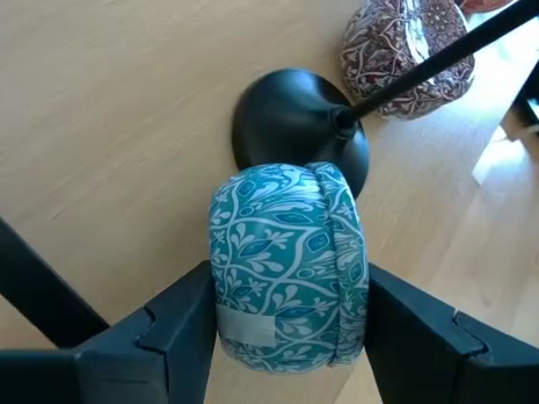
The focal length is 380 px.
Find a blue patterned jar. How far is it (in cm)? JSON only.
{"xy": [288, 250], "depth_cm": 8.8}
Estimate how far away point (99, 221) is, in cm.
12.3
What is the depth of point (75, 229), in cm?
11.9
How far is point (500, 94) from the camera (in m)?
0.258
